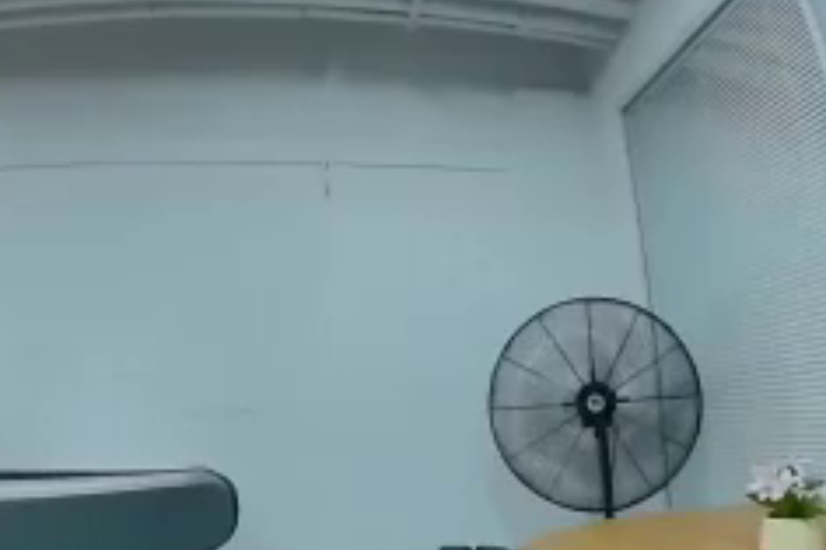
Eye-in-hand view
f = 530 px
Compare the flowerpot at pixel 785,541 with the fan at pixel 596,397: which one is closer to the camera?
flowerpot

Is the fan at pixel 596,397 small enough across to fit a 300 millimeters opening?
no

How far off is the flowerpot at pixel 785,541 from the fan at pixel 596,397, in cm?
109.9

